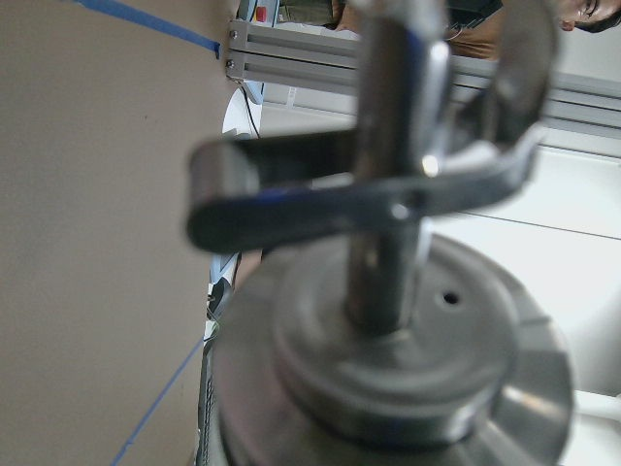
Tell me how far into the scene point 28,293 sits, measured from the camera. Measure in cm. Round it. 27 centimetres.
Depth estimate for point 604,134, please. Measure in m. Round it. Around 0.51 metres.
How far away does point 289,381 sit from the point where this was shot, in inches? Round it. 5 inches, roughly.
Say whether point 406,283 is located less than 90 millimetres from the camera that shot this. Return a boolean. False
